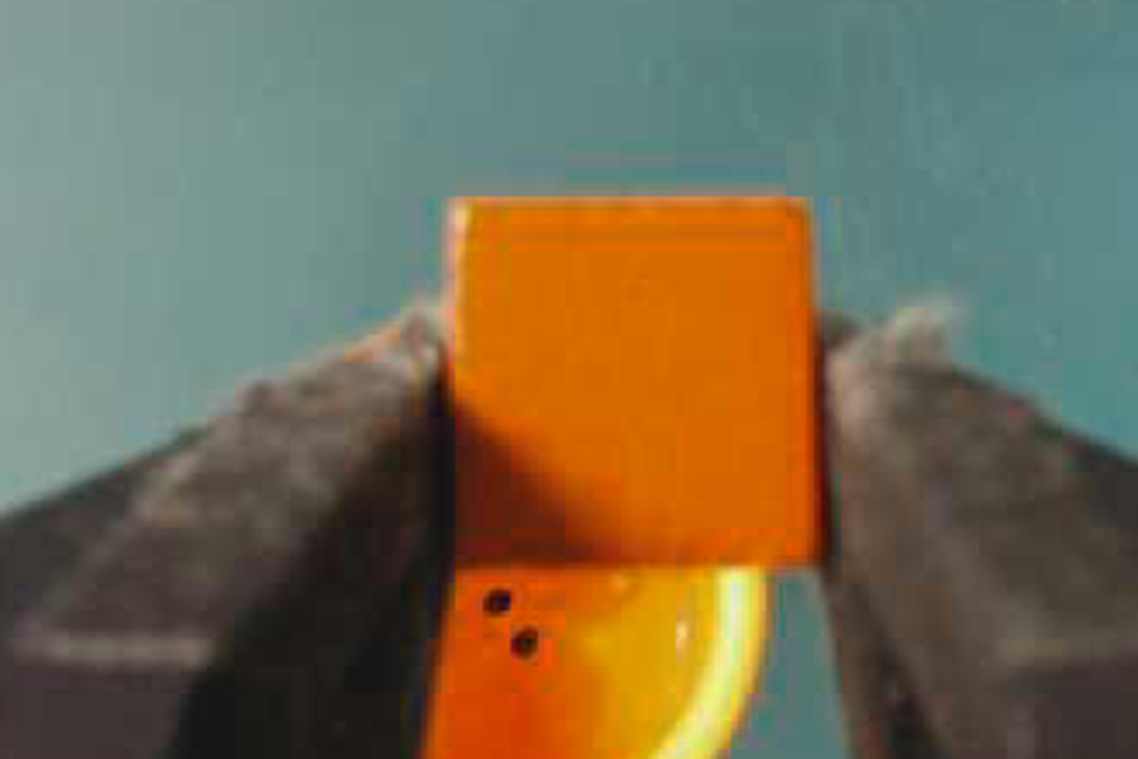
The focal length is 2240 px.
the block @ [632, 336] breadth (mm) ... 23
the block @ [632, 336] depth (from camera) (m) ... 0.14
